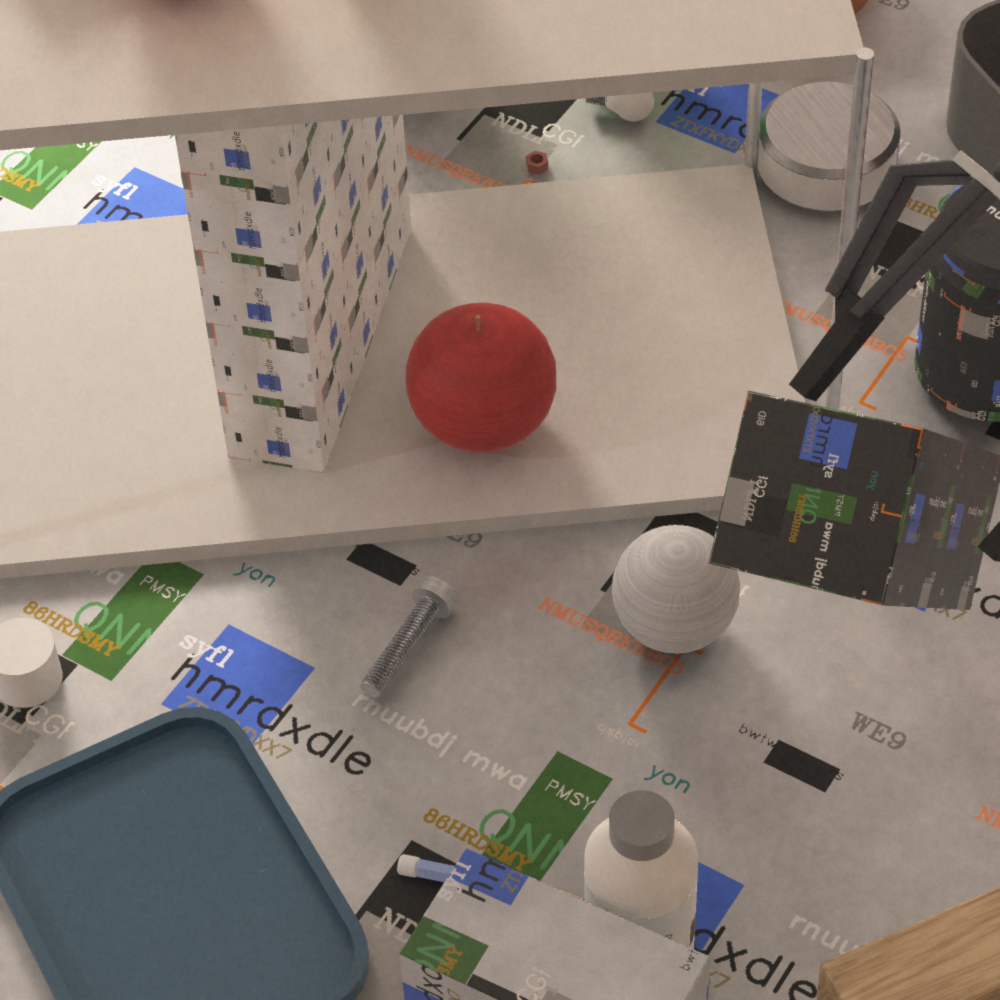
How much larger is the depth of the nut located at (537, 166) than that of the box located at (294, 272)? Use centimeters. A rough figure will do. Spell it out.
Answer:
twenty-eight centimetres
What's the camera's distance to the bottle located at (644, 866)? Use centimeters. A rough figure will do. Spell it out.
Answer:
one hundred twenty-five centimetres
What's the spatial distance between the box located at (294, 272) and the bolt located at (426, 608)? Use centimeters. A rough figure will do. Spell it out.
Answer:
nineteen centimetres
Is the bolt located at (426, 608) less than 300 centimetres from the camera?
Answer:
yes
